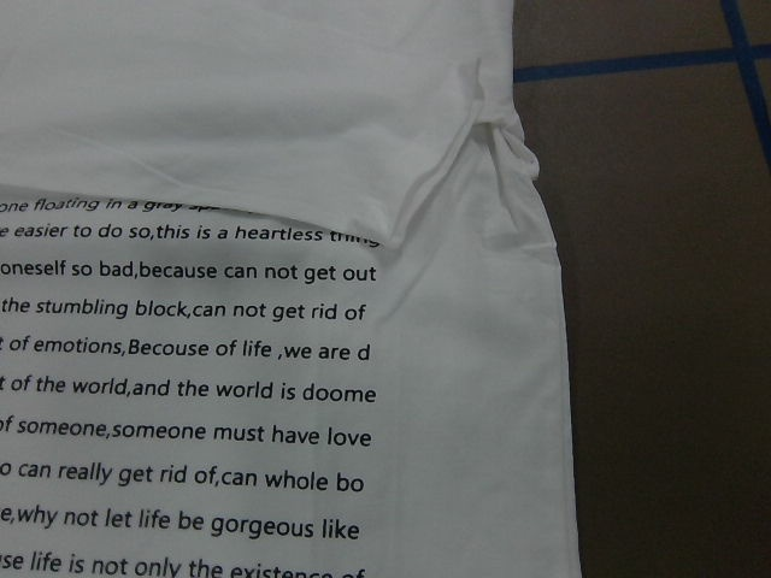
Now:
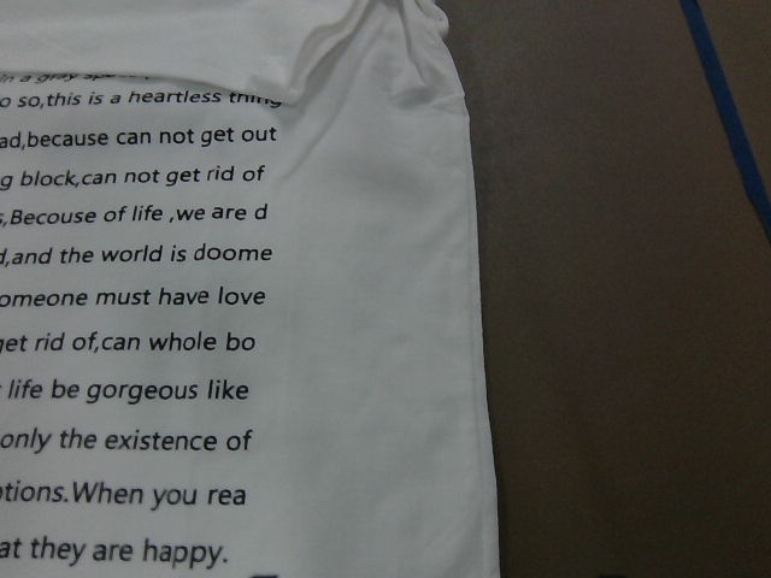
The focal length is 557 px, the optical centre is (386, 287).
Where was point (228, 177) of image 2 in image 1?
[331, 316]
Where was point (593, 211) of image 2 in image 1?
[675, 366]
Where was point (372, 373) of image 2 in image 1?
[472, 520]
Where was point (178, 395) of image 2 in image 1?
[295, 532]
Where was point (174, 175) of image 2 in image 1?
[280, 310]
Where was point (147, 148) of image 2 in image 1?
[253, 283]
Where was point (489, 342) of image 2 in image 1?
[579, 494]
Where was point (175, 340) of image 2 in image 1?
[289, 478]
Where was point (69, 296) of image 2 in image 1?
[188, 429]
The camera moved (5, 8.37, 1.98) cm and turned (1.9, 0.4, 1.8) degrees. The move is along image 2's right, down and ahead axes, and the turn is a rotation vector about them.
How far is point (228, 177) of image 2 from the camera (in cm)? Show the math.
Match in image 1: (331, 316)
Lens distortion: small
Corrected for the turn = (331, 316) rotated by (-1.9, -0.4, -1.8) degrees = (328, 336)
Shift in y = 336 − 177 = 159 px
Pixels from centre = 336 − 287 = 49 px
Depth = (focal length × move down − pixels from centre × move ahead) ÷ shift = (557 × 8.37 − 49 × 1.98) ÷ 159 = (4662.09 − 97.02) ÷ 159 = 4565.07 ÷ 159 = 28.7 cm
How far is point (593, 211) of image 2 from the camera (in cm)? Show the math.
Match in image 1: (675, 366)
Lens distortion: small
Corrected for the turn = (675, 366) rotated by (-1.9, -0.4, -1.8) degrees = (674, 376)
Shift in y = 376 − 211 = 165 px
Pixels from centre = 376 − 287 = 89 px
Depth = (focal length × move down − pixels from centre × move ahead) ÷ shift = (557 × 8.37 − 89 × 1.98) ÷ 165 = (4662.09 − 176.22) ÷ 165 = 4485.87 ÷ 165 = 27.2 cm
